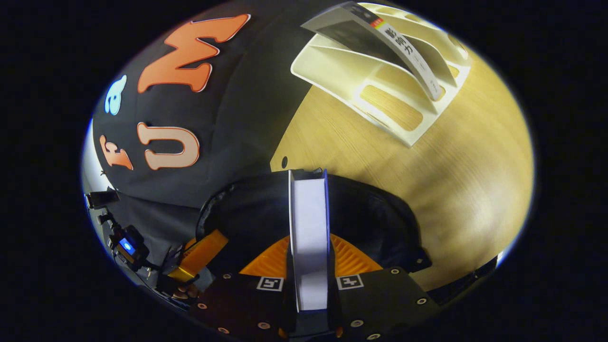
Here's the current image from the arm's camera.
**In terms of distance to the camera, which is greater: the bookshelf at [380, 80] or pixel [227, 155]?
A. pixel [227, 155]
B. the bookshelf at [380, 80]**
A

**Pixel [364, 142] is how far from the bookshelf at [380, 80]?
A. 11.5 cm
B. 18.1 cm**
B

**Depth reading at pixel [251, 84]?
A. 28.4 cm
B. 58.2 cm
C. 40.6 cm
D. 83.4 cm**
C

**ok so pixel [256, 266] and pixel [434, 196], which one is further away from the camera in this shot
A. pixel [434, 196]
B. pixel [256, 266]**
A

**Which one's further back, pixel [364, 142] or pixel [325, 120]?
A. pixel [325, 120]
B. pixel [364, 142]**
A

